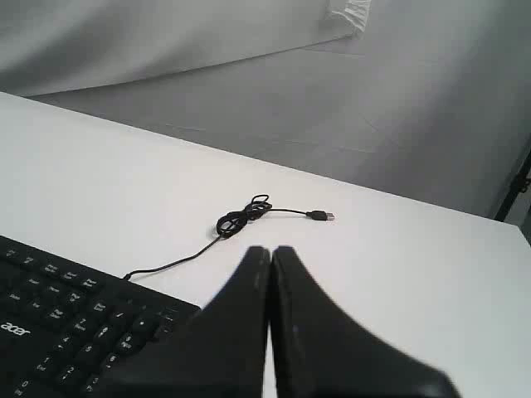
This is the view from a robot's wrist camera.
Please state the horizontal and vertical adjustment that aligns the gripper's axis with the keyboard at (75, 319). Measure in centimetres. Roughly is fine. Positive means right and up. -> (-13, -12)
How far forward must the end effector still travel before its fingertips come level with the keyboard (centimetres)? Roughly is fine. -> 14
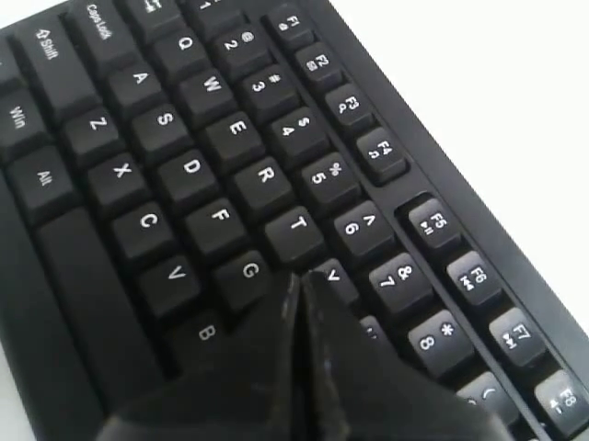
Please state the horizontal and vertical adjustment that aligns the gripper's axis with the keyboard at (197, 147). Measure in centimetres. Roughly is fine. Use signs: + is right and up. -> (-3, +4)
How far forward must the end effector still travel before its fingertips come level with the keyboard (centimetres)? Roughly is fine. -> 4
